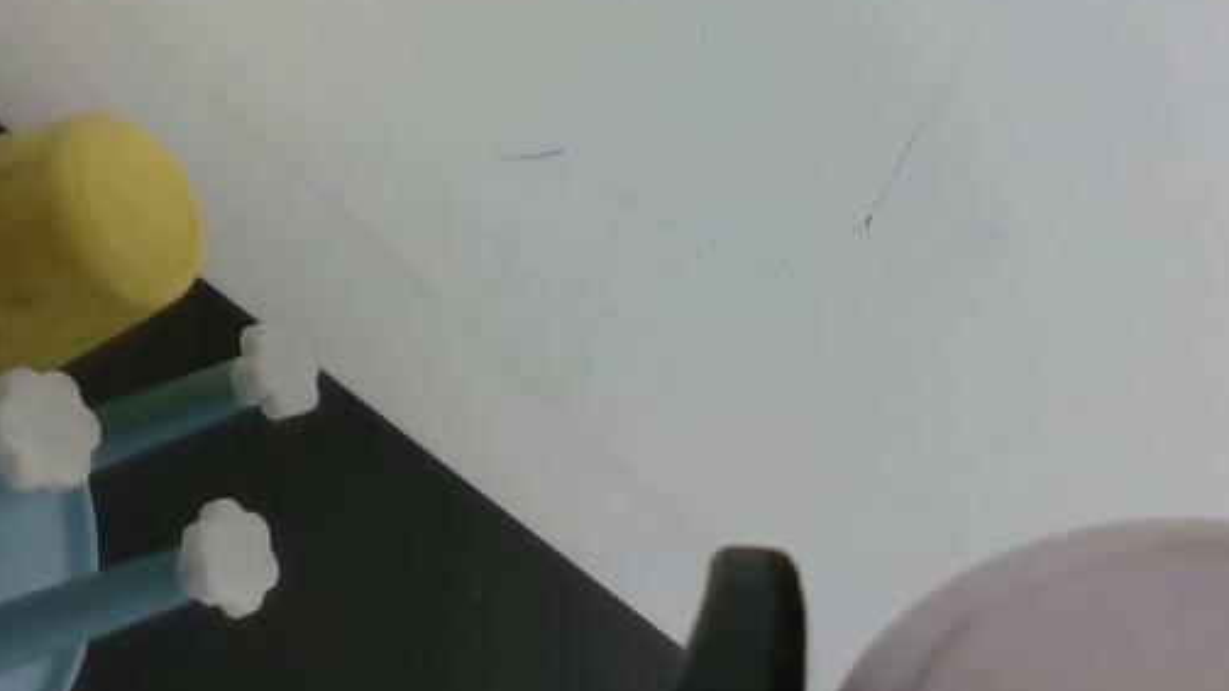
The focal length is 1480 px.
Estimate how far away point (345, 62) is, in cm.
56.0
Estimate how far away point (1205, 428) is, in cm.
74.6
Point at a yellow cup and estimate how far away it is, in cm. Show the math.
Pixel: (57, 230)
Opposite edges: (7, 136), (70, 357)
Size in pixels = sqrt((70 - 7)^2 + (357 - 136)^2) = 230 px
Real size ≈ 6.4 cm
Depth = focal length * real size / size in pixels = 1480 * 6.4 / 230 = 41.2 cm
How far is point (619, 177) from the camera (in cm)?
60.7
